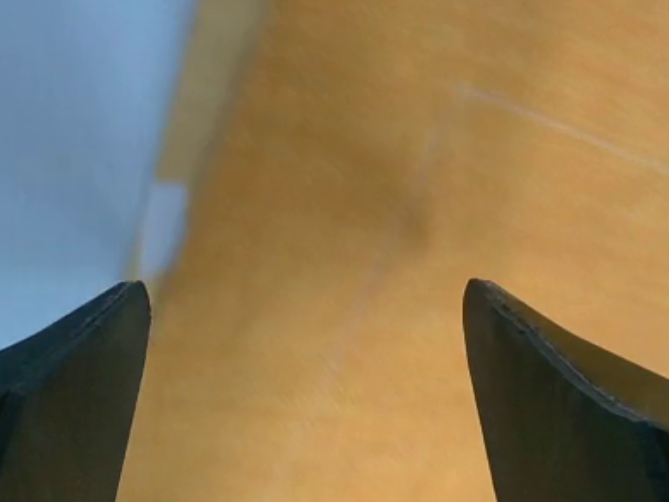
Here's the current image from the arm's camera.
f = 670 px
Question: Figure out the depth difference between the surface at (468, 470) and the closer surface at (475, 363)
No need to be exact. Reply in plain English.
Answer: Behind the surface at (475, 363), at a greater camera distance, sits the surface at (468, 470), by 6 cm.

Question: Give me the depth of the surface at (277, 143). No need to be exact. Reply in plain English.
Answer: Seen from the camera, the surface at (277, 143) lies at a depth of 14 cm.

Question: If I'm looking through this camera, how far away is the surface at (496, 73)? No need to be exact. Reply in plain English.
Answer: The scene depth at the surface at (496, 73) is 15 cm.

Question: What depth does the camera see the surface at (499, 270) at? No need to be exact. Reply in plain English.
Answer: The range from the camera to the surface at (499, 270) is 17 cm.

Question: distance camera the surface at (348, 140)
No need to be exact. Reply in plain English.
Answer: The photo places the surface at (348, 140) at a depth of 15 cm.

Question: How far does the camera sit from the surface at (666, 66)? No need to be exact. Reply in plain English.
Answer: In this image, the depth of the surface at (666, 66) is roughly 15 cm.

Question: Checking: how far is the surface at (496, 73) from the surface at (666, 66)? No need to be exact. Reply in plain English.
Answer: The surface at (496, 73) and the surface at (666, 66) are 4 cm apart.

